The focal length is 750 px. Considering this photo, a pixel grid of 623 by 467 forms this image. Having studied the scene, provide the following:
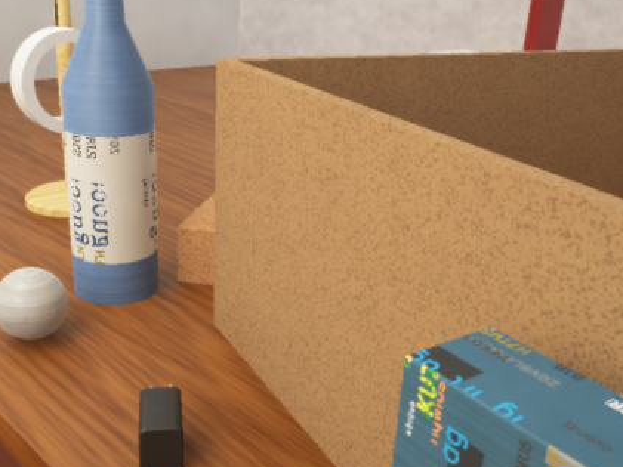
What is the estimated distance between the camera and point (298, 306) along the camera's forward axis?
18.91 inches

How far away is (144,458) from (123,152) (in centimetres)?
26.7

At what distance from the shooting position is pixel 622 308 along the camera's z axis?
0.849 feet

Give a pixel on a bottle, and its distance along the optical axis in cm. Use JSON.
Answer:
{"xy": [110, 142], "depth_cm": 59.7}

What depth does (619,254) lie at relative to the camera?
25.7 centimetres

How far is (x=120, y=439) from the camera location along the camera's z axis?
472 millimetres

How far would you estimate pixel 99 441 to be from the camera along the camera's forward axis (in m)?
0.469

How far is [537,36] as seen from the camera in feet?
6.771

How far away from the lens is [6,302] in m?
0.553

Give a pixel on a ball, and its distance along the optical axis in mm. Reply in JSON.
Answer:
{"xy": [30, 303], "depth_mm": 554}

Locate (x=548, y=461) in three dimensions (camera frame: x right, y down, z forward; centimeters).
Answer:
(6.5, 6.3, 20.8)

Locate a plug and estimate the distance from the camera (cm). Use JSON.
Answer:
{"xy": [160, 432], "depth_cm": 43.0}

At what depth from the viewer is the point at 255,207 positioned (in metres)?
0.521

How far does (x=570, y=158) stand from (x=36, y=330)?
52.5cm

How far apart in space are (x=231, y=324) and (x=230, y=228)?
0.080 m

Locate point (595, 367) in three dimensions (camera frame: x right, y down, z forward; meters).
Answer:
(0.102, 0.048, 0.272)
